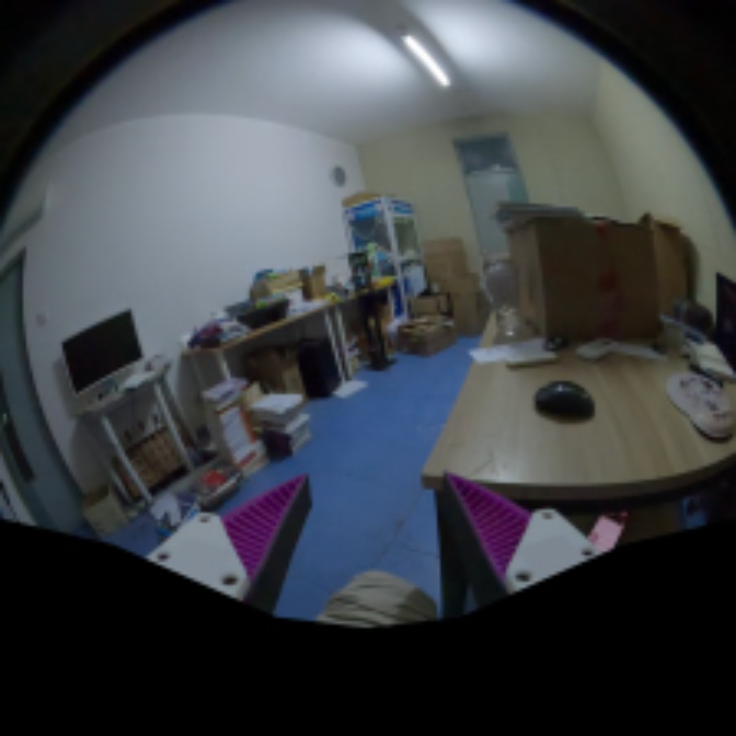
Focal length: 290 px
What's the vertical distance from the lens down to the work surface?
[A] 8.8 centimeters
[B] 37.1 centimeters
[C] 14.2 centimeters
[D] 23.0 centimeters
[D]

